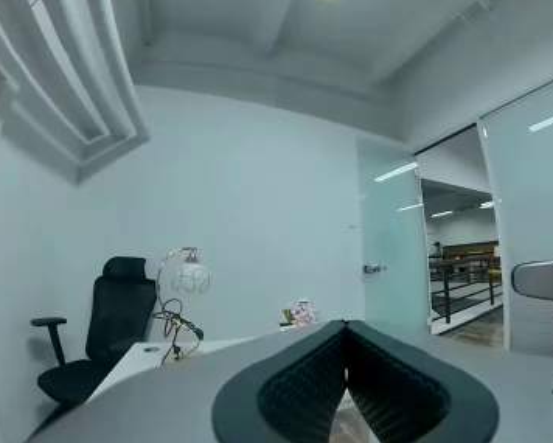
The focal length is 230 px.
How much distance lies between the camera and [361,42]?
2.193m

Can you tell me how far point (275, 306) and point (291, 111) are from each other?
1.790 m

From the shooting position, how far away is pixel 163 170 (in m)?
1.819

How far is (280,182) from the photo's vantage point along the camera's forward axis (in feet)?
6.578

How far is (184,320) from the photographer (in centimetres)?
80.7

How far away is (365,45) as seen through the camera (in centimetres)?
222.4

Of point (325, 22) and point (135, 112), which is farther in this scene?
point (325, 22)

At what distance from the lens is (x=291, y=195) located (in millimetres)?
2010

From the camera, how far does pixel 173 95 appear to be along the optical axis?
76.50 inches

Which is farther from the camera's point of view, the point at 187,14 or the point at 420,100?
the point at 420,100

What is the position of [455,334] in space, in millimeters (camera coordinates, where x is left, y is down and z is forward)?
(-1989, 1386, 2052)

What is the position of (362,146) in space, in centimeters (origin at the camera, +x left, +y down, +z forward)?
(-88.8, -80.1, 228.4)

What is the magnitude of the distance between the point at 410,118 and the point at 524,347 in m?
2.741

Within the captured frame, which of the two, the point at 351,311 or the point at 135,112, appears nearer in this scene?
the point at 135,112

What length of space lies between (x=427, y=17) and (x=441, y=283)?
10.827ft

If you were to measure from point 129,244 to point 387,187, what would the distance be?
7.758 feet

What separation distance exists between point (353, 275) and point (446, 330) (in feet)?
5.136

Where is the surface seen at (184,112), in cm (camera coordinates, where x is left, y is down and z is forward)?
(82.8, -91.2, 193.6)

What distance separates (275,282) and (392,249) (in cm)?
119.8

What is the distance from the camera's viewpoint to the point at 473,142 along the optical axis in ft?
6.910

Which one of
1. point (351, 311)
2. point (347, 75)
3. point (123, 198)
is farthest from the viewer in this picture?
point (347, 75)

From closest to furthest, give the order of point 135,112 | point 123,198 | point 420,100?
point 135,112 < point 123,198 < point 420,100

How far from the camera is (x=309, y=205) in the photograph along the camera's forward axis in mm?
2027
